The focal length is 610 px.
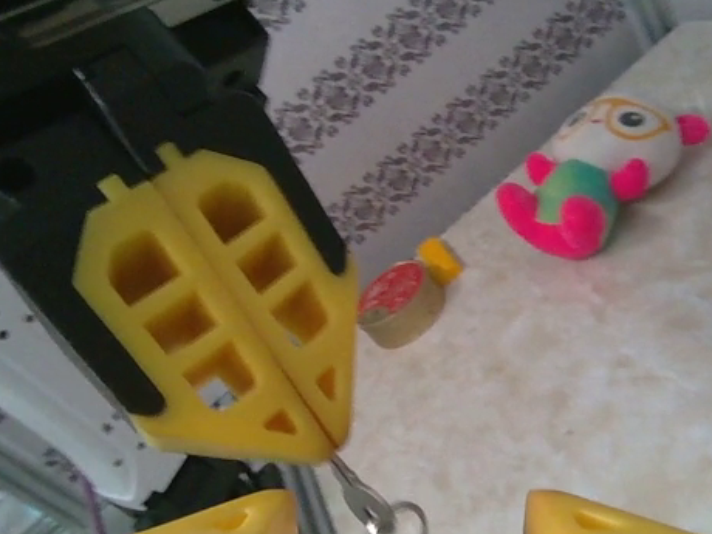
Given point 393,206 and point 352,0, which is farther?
point 393,206

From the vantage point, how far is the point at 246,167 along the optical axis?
0.377 ft

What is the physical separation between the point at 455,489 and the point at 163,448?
388mm

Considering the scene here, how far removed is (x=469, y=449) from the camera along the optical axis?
477mm

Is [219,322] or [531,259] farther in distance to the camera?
[531,259]

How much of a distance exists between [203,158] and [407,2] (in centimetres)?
71.5

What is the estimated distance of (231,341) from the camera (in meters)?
0.111

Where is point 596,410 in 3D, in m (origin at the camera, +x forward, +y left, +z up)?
(0.423, -0.174, -0.104)

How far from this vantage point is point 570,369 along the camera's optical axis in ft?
1.541

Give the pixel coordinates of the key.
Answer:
(370,511)

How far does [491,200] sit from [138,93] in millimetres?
686

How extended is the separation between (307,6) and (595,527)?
2.412ft

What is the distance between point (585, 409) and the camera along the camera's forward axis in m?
0.432

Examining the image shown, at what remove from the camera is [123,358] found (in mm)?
103

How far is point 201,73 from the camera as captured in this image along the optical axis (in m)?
0.112

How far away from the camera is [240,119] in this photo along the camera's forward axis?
115mm

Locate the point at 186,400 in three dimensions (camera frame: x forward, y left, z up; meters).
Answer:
(0.107, 0.029, -0.023)

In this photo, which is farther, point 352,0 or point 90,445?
point 352,0
